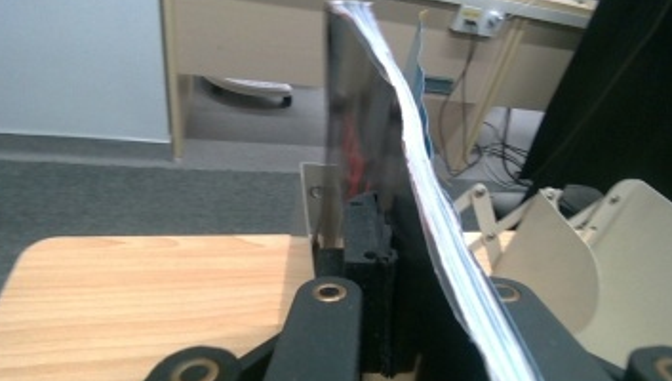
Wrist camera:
The surface at (640, 39) and the surface at (79, 4) sit about 165 centimetres from each other.
The z-distance from the camera to the surface at (640, 39) is 123 centimetres.
The depth of the surface at (103, 313) is 34 centimetres.
The camera sees the surface at (231, 126) at a depth of 180 centimetres.
The surface at (231, 126) lies at a distance from the surface at (122, 183) of about 54 centimetres.
Comparing the surface at (122, 183) and the surface at (79, 4), the more distant object is the surface at (122, 183).
From the lens, the surface at (90, 40) is about 126 centimetres away.
The distance between the camera and the surface at (155, 355) comes out to 32 centimetres.
